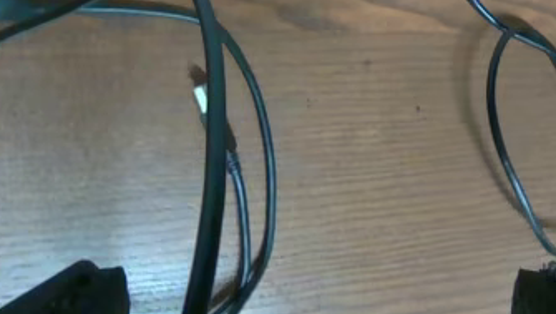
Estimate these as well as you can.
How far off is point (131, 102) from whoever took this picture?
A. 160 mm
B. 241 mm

B

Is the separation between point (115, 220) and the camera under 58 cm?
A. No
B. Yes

B

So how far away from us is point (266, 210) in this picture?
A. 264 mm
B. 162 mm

A

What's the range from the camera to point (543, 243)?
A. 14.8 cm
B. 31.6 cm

B

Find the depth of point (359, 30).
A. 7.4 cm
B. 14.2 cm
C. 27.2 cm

C

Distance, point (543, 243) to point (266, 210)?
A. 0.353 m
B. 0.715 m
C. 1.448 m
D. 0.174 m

D

